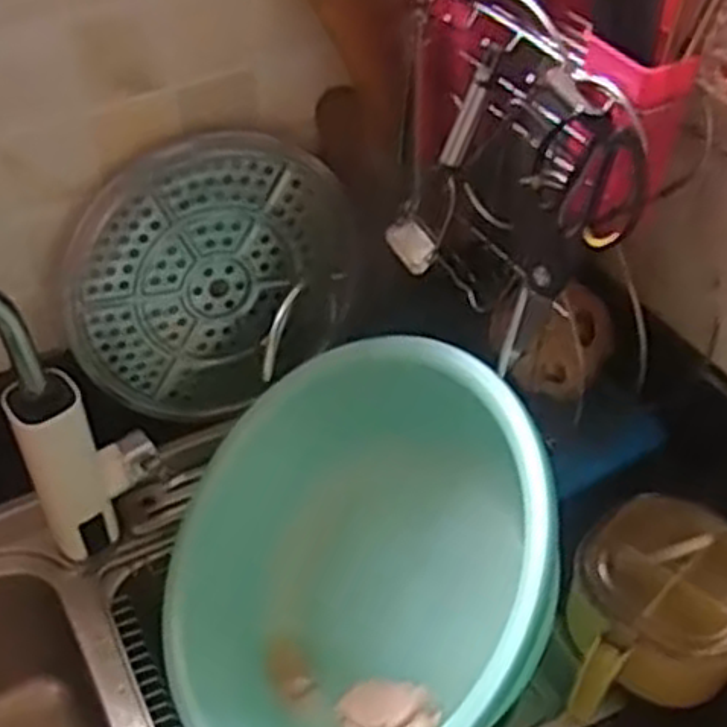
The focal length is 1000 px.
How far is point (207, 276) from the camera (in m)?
0.893
